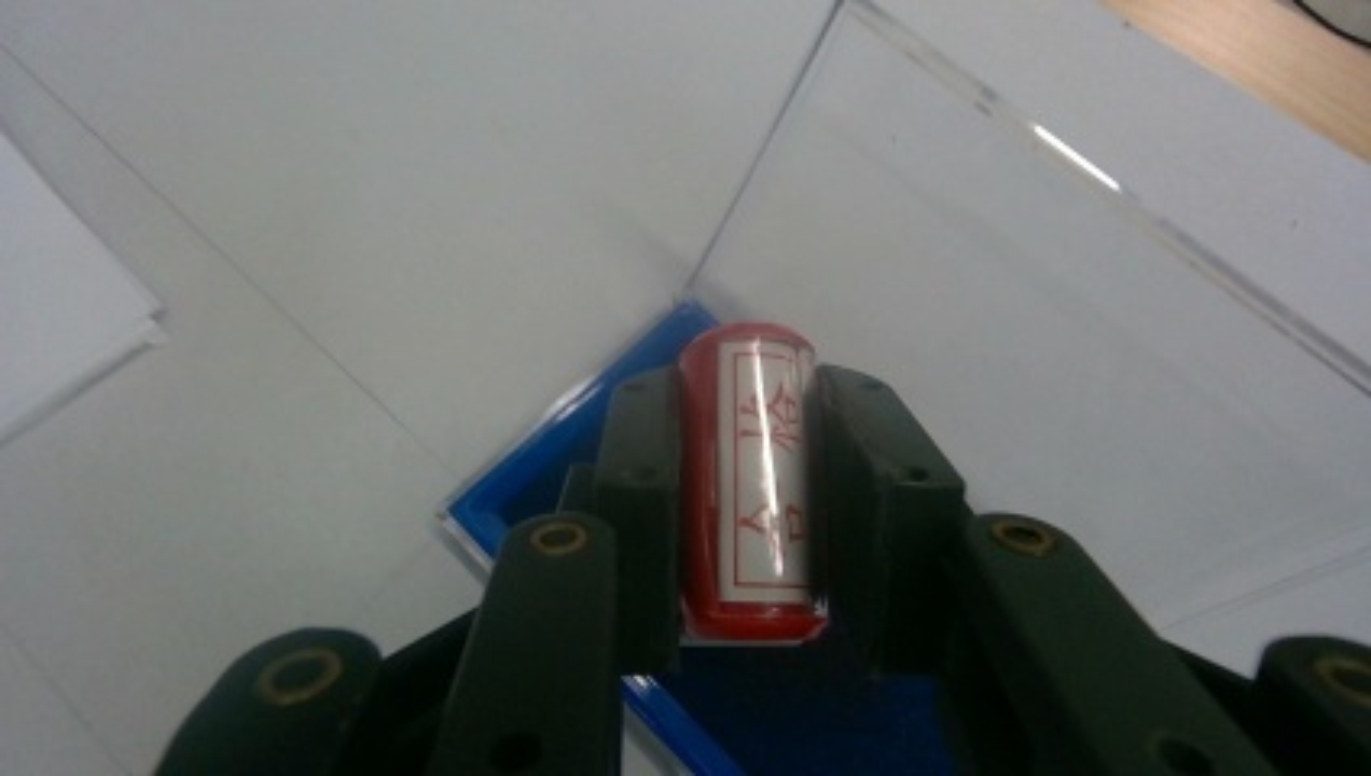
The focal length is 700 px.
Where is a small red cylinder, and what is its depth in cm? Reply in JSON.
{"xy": [745, 363], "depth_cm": 10.3}
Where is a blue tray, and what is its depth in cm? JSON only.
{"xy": [758, 709], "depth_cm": 15.4}
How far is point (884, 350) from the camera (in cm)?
20.8
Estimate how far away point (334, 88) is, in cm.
22.2
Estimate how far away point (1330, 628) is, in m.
0.19
